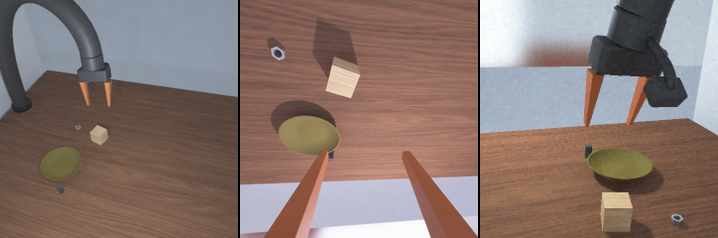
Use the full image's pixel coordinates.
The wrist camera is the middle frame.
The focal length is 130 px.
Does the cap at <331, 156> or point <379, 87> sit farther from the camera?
cap at <331, 156>

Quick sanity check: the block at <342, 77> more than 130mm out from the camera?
yes

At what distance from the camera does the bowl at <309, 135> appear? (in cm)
36

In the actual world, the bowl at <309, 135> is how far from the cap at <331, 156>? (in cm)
9

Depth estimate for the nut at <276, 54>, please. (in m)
0.23

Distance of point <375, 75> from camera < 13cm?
no

